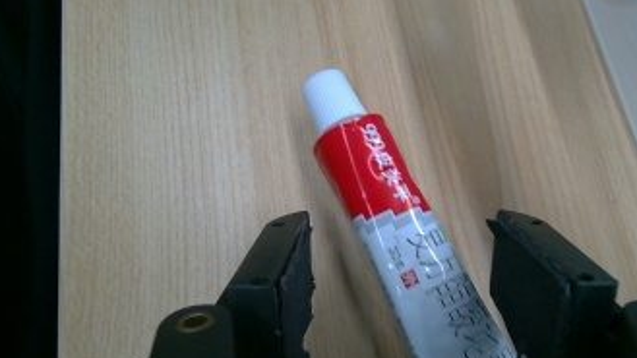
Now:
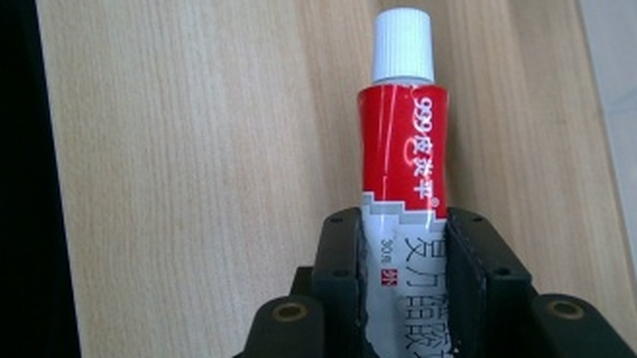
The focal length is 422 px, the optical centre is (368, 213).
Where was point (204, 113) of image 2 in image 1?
[229, 191]
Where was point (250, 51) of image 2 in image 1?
[281, 129]
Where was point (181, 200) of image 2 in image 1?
[197, 287]
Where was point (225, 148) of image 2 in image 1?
[250, 228]
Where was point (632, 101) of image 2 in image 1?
out of view
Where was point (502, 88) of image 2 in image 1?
[546, 166]
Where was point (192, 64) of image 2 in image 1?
[219, 142]
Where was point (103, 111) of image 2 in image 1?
[118, 189]
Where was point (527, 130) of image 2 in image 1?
[577, 209]
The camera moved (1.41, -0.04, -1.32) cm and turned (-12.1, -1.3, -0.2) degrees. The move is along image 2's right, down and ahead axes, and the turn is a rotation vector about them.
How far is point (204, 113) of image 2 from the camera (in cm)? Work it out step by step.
Same point in image 1: (229, 191)
Lens distortion: small
Without the rotation = (229, 191) rotated by (12.1, 1.3, 0.2) degrees = (235, 99)
Shift in x = 235 - 204 = 31 px
Pixels from centre = 235 - 368 = -133 px
Depth = (focal length * move right - pixels from centre * move ahead) / shift = (422 * 1.41 - (-133) * (-1.32)) / 31 = (595.02 - 175.56) / 31 = 419.46 / 31 = 13.5 cm
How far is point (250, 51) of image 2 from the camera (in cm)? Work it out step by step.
Same point in image 1: (281, 129)
Lens distortion: small
Without the rotation = (281, 129) rotated by (12.1, 1.3, 0.2) degrees = (286, 31)
Shift in x = 286 - 250 = 36 px
Pixels from centre = 286 - 368 = -82 px
Depth = (focal length * move right - pixels from centre * move ahead) / shift = (422 * 1.41 - (-82) * (-1.32)) / 36 = (595.02 - 108.24) / 36 = 486.78 / 36 = 13.5 cm
